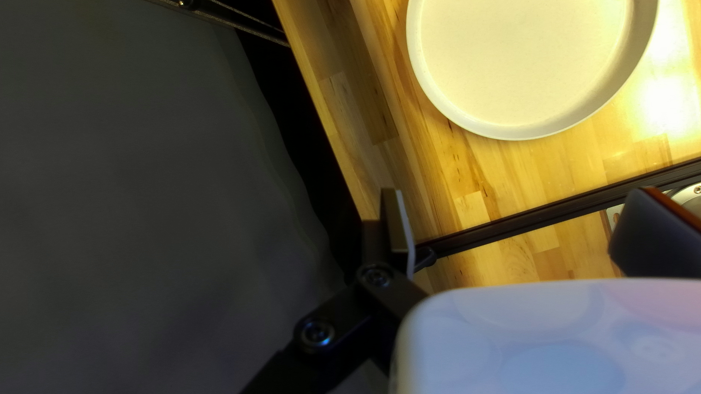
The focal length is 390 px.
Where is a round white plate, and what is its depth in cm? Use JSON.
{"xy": [518, 65], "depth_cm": 43.2}
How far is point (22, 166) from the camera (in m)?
0.302
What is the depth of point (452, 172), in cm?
48.1
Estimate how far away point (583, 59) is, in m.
0.421
